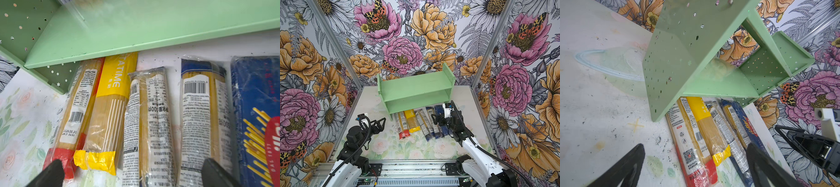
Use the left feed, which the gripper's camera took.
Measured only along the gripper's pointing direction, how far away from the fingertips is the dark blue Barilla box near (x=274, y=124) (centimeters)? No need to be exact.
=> 7
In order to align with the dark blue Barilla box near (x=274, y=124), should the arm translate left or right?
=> right
